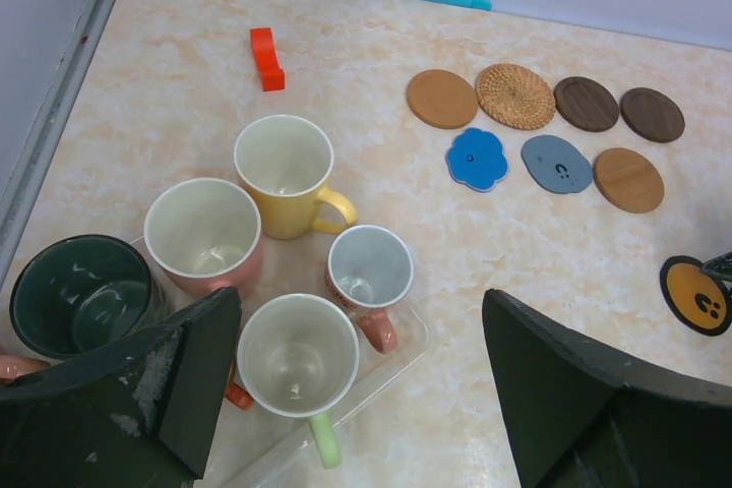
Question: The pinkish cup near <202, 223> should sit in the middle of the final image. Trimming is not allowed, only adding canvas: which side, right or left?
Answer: left

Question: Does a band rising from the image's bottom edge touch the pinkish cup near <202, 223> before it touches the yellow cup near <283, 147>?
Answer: yes

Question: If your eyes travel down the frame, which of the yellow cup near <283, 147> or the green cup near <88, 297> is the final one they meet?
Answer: the green cup

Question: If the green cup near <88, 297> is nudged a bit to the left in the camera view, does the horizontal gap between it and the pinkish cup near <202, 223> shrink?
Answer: no

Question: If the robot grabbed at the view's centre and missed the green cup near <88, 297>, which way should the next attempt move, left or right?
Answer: left

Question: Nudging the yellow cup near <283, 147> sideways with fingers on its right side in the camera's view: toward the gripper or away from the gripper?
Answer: away from the gripper

